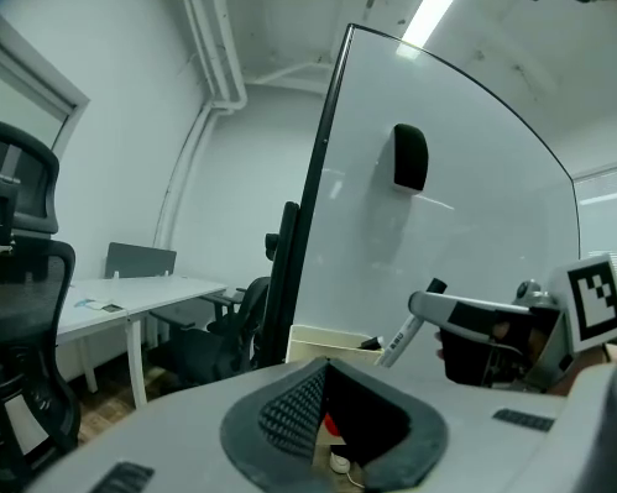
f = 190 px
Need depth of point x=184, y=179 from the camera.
184.1 centimeters
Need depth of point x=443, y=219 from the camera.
27.4 centimeters
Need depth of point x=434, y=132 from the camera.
29.3 centimeters
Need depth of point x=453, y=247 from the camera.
26.9 centimeters
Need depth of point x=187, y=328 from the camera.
74.1 centimeters
